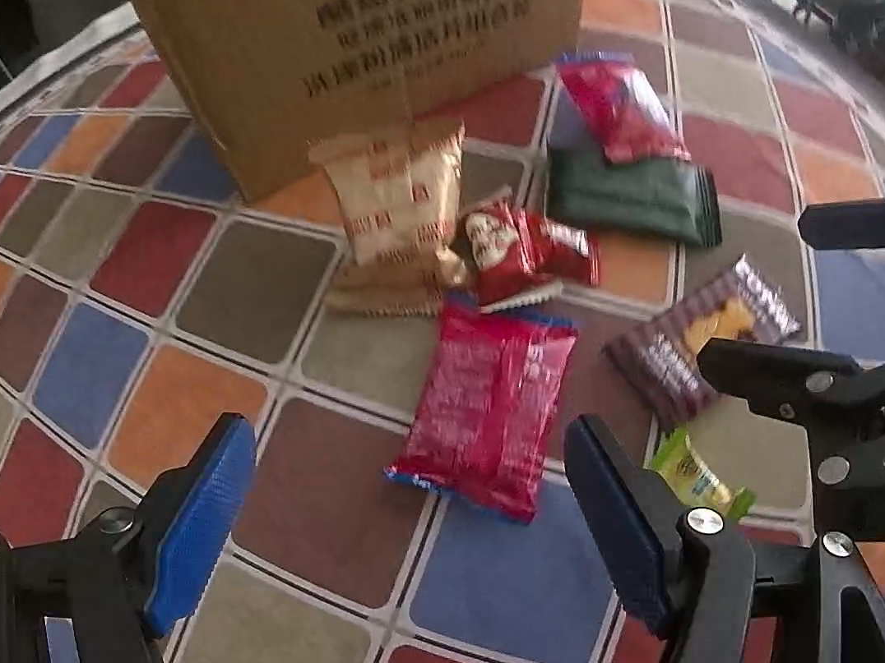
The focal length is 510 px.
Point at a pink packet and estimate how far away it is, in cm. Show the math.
Position in the image: (486, 410)
Edges: (425, 382), (550, 423)
Size in the image = sqrt((550 - 425)^2 + (423 - 382)^2) = 132 px
Physical size ≈ 4.8 cm
Distance from the camera = focal length * physical size / size in the image = 510 * 4.8 / 132 = 18.5 cm
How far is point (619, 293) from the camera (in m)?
0.205
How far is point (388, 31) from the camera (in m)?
0.217
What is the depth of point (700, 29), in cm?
30.3
